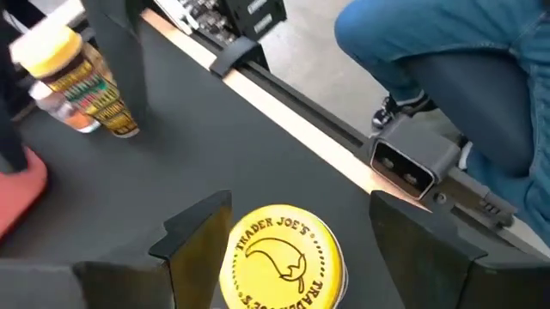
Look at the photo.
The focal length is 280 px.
how do i move the hand so it points straight at the yellow-lidded spice jar located at <54, 60>, left/right and up/down
left by 19.0 centimeters / up by 5.3 centimeters
How deep is the yellow-lidded spice jar located at <54, 60> relative to the fingertips, in the gripper's pointing direction?
about 13.8 centimeters
